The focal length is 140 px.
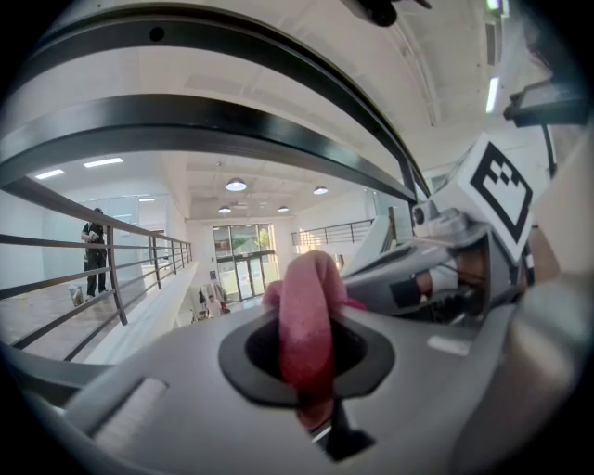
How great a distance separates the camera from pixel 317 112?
8.886ft

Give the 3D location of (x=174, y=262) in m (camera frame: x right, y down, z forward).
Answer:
(-2.793, 0.682, 2.469)

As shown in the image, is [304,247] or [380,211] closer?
[380,211]

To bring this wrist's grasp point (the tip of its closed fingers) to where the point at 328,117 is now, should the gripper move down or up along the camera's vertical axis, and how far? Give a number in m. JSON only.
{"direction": "up", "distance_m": 2.899}

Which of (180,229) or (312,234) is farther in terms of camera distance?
(312,234)

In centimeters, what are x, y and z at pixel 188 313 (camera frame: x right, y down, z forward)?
(-288.6, 214.0, 278.5)

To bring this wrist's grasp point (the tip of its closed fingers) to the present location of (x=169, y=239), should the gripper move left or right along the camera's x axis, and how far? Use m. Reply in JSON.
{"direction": "left", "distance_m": 2.724}

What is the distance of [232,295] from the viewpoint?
6570 mm

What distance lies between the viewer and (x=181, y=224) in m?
4.496

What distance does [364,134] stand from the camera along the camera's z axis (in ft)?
11.123

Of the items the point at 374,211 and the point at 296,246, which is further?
the point at 296,246

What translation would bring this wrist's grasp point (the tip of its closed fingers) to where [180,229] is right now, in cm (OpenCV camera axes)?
(-448.9, -13.1, 424.1)

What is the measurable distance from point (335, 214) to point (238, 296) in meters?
6.558

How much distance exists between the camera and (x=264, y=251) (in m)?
8.029

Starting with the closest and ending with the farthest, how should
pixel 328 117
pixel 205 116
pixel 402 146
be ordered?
pixel 205 116 → pixel 402 146 → pixel 328 117

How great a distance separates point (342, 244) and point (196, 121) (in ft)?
20.160

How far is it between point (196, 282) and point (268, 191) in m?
5.612

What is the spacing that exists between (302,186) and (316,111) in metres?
4.115

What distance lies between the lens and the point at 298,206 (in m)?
7.851

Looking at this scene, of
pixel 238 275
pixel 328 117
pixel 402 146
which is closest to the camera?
pixel 402 146

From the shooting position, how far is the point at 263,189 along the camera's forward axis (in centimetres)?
647.7

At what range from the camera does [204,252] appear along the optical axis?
231.97 inches

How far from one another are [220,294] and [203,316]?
4.471ft

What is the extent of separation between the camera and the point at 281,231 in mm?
8180

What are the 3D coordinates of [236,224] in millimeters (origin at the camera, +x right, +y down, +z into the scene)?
(-3368, -412, 7099)

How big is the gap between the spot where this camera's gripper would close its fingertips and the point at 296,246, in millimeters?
8033

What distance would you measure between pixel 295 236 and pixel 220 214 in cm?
427.0
